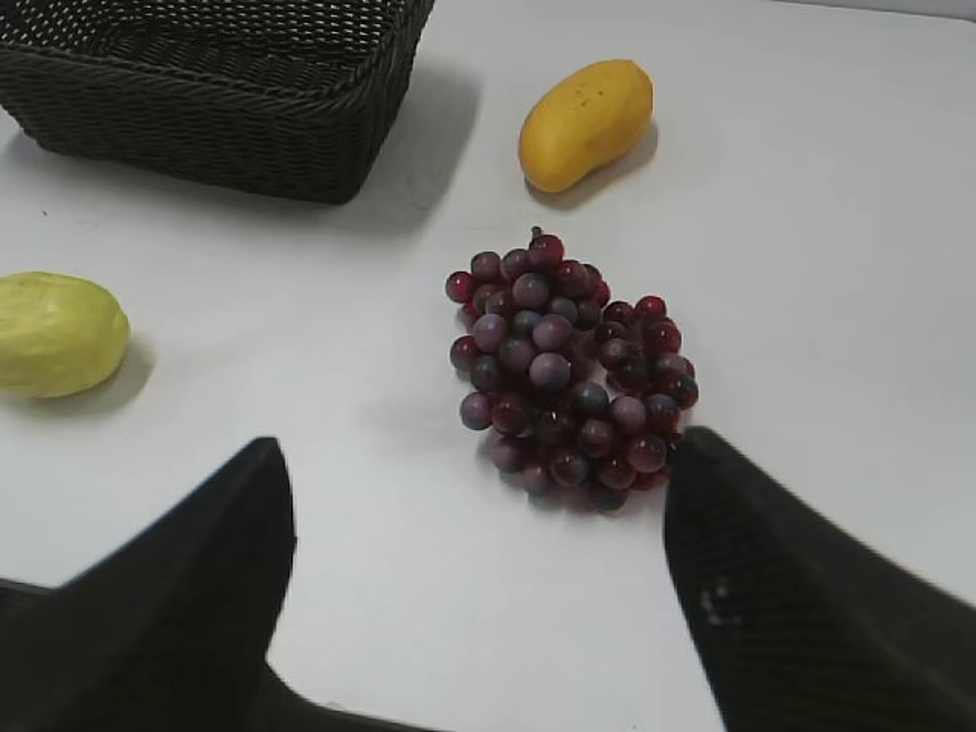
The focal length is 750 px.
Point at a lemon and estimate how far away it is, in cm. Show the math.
Location: (58, 334)
Edge pixels: (66, 275), (66, 395)
Span in the image = 395 - 275 = 120 px
True span: about 6.5 cm
Distance from the camera = focal length * true span / span in the image = 750 * 6.5 / 120 = 40.6 cm
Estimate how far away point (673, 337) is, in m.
0.371
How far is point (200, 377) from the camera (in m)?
0.426
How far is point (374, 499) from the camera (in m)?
0.373
